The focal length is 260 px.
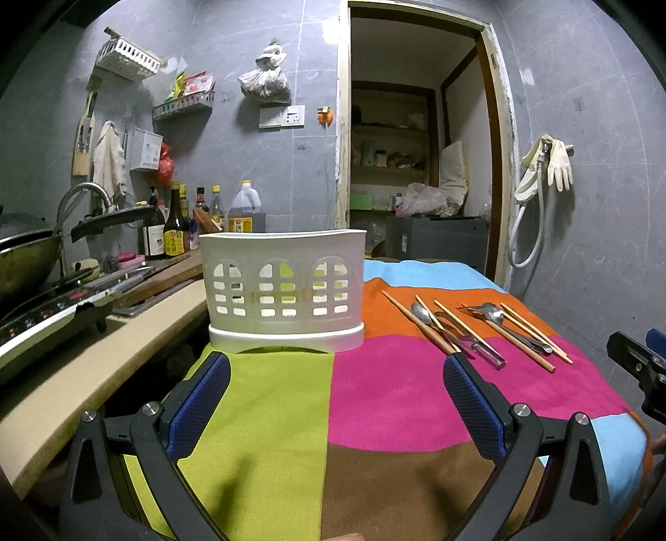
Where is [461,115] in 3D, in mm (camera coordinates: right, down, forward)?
(930, -1217, 1413)

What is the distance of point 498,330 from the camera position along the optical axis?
304mm

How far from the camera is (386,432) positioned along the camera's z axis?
0.16 metres

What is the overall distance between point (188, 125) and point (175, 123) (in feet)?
0.27

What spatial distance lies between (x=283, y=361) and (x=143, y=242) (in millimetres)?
841

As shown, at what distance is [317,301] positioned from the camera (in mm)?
259

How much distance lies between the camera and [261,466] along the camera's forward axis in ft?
0.41

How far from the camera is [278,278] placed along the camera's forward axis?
0.25 metres

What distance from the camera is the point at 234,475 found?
0.367 feet

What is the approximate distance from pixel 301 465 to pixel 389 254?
5.230ft

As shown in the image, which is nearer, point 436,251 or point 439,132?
point 436,251

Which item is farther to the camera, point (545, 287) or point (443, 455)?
point (545, 287)

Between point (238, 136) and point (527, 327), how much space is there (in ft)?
3.39

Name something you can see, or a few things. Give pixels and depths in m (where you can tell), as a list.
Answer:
- wok (25, 258)
- white slotted utensil basket (283, 287): 0.255 m

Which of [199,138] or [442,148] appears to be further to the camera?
[442,148]

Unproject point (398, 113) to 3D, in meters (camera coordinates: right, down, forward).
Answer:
(0.570, -1.502, 1.886)

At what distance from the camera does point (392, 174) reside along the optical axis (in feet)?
6.77

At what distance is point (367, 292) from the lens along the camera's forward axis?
1.428 feet
